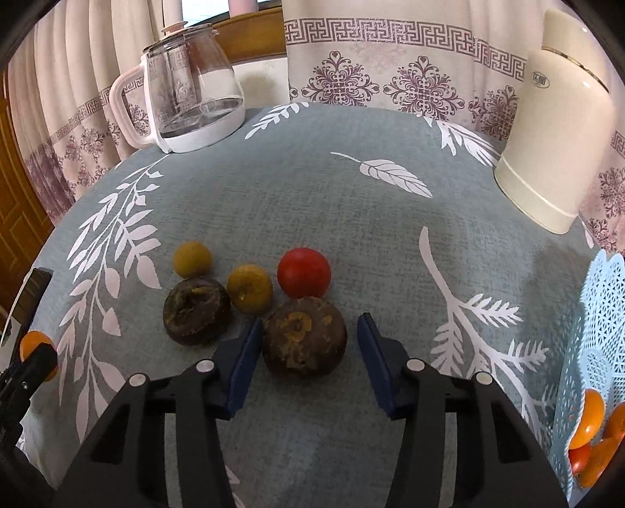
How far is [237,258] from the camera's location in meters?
0.16

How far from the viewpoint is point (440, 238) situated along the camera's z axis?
0.15 m

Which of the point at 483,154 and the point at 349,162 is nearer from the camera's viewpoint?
the point at 349,162

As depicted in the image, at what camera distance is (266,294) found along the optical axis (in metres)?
0.13

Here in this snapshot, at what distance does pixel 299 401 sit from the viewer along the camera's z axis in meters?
0.10

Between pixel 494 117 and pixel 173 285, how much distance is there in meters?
0.56

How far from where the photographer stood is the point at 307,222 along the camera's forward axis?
17.3 cm

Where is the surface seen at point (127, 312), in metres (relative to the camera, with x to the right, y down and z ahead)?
(-0.134, 0.040, 0.136)

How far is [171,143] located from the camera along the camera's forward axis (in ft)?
0.94

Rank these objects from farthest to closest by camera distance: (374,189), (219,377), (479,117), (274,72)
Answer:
(274,72)
(479,117)
(374,189)
(219,377)

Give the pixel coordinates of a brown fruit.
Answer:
(304, 337)

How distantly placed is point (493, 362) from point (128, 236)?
305 mm

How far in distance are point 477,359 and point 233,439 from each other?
0.13 metres

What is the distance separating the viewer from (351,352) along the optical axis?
115 millimetres

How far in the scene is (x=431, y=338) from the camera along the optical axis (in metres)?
0.11

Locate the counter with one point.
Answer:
(313, 188)

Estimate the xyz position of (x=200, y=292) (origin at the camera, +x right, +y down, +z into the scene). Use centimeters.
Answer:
(-5.8, 1.8, 11.8)

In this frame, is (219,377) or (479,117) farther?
(479,117)

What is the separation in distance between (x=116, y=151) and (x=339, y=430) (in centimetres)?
87.3
